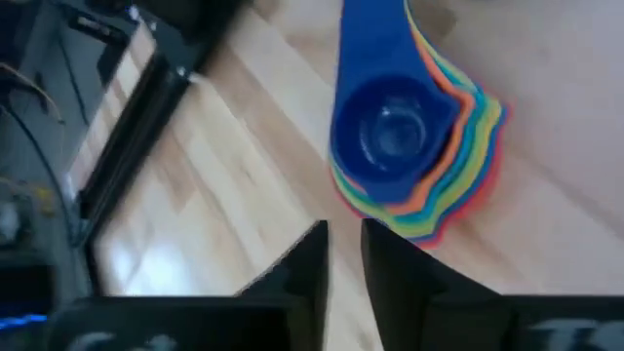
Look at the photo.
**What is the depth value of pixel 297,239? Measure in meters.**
0.233

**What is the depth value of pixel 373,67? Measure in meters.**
0.132

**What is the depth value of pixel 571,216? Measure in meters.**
0.146

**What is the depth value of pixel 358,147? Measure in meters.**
0.139

